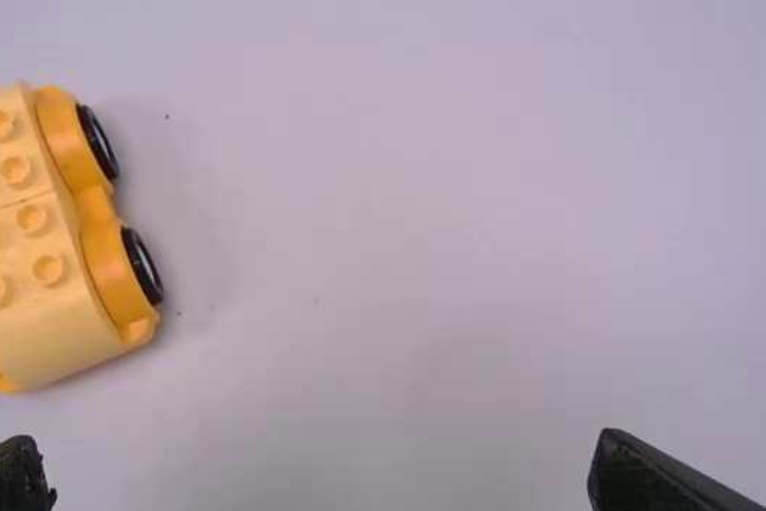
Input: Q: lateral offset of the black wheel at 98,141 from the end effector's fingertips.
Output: 2.8 inches to the left
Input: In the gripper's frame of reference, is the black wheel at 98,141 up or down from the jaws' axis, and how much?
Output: 1.1 inches up
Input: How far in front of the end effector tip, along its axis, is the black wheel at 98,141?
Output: 4.4 inches
